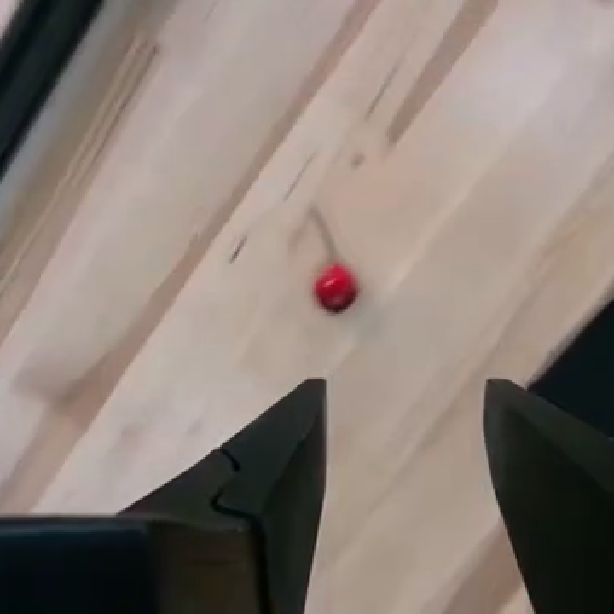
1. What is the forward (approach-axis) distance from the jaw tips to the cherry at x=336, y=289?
Looks like 15.7 centimeters.
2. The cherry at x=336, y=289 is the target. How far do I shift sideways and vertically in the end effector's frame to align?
Move the gripper 2.4 centimeters to the left and 2.5 centimeters down.
